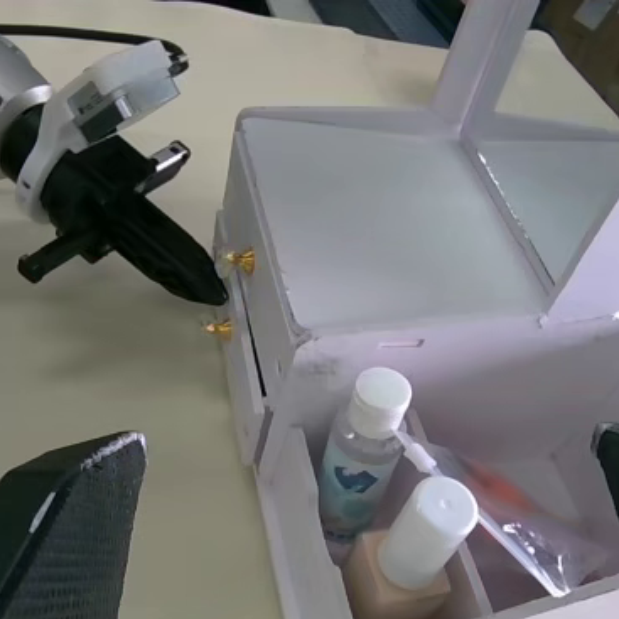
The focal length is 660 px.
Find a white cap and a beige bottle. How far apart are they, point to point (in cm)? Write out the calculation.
White cap: at (437, 515), depth ~ 22.7 cm
Beige bottle: at (393, 574), depth ~ 25.0 cm
Difference in the image plane ~ 2.9 cm
Depth difference = 25.0 - 22.7 = 2.3 cm
Straight-line distance = sqrt(difference in the image plane**2 + depth difference**2) = sqrt(2.9**2 + 2.3**2) = 3.7 cm
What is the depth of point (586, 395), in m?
0.348
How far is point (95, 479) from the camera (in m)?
0.078
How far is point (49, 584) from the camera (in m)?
0.066
